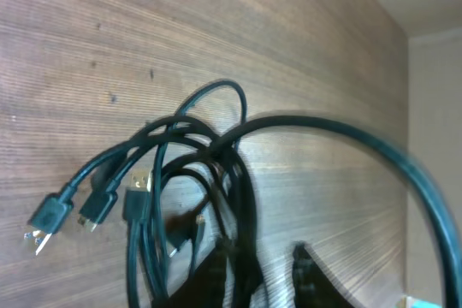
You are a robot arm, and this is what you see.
Tell me whether the jaws would still fall short of the plug at [36, 236] once pushed 10 cm along their axis.
=> No.
How far should you strafe to line up with the plug at [36, 236]? Give it in centimetres. Just the number. Use signs: + is right.
=> -15.4
